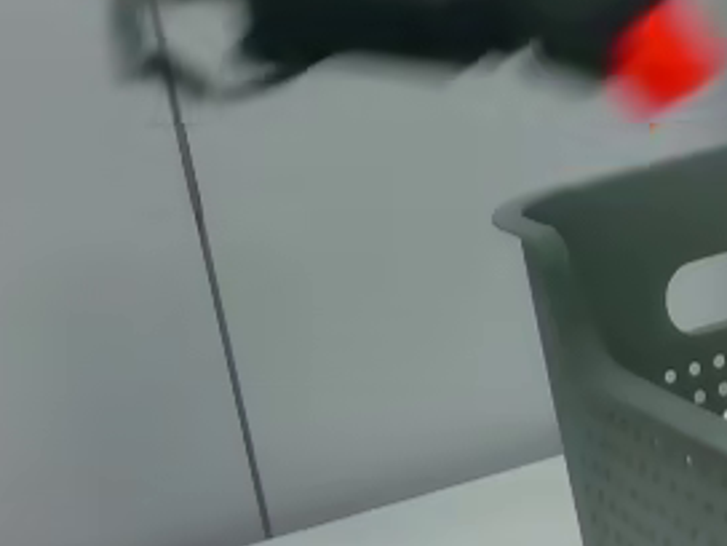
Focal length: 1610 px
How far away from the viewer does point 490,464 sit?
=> 889 mm
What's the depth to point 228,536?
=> 861 mm
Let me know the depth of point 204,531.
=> 858 mm
